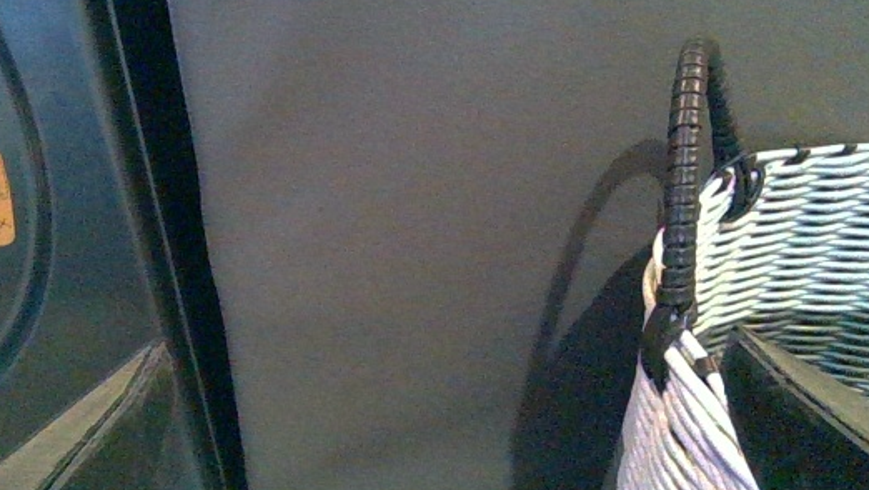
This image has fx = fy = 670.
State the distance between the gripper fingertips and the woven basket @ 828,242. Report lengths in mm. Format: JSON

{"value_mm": 401}

